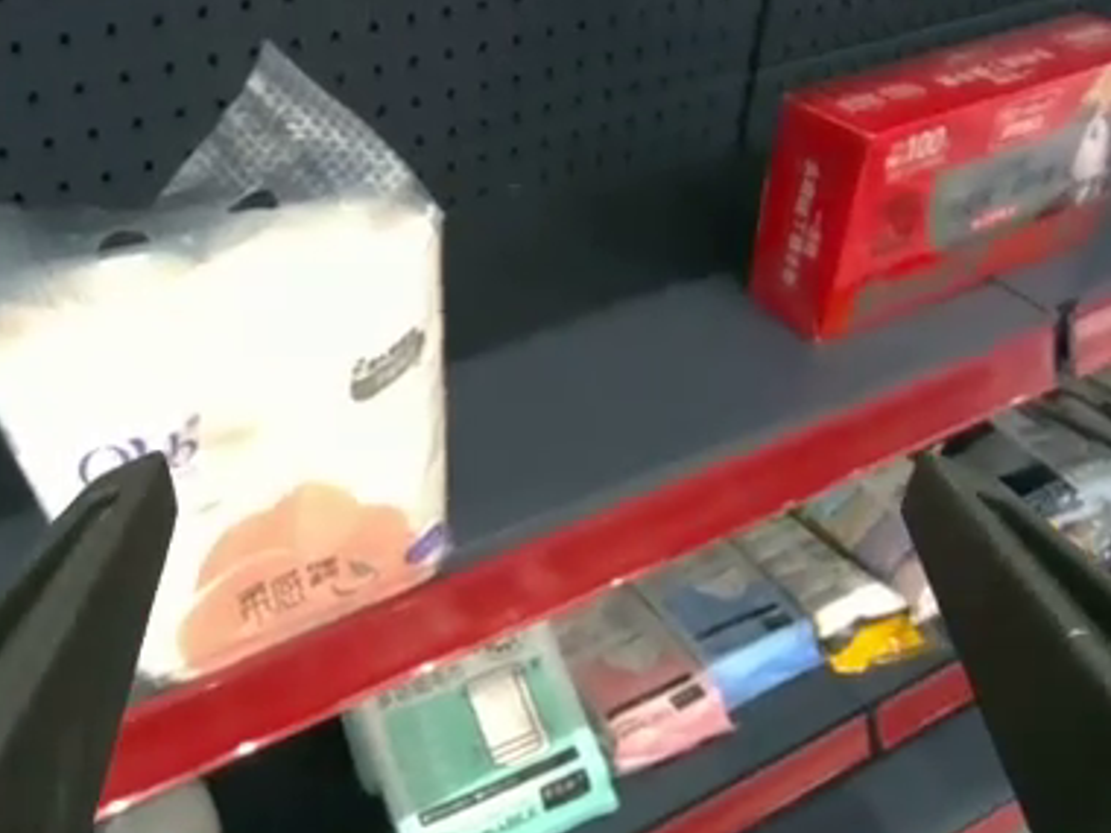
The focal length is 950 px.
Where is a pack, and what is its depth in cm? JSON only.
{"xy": [226, 422], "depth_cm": 31.6}
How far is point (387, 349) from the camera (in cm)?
33.3
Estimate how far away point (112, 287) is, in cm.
28.0
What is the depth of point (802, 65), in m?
0.73
